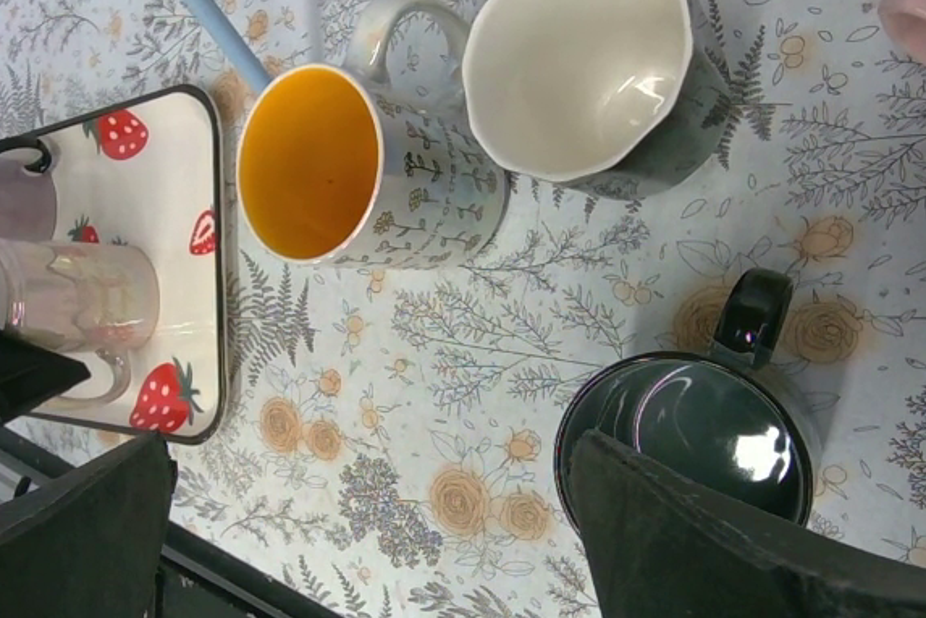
If a pointer moved straight across the picture from right to left, would it pass the handle at (758, 300) before the mug at (340, 175)?
Yes.

Would the handle at (758, 300) need a longer hook than the mug at (340, 175) to pull it in to the camera?
No.

If someone who confuses left with right were asked to point at the object on the left here, which would they point at, the handle at (758, 300) or the mug at (340, 175)?
The handle.

If a depth cutoff kept only the closer of the mug at (340, 175) and the handle at (758, 300), would the mug at (340, 175) be cut out?
Yes.

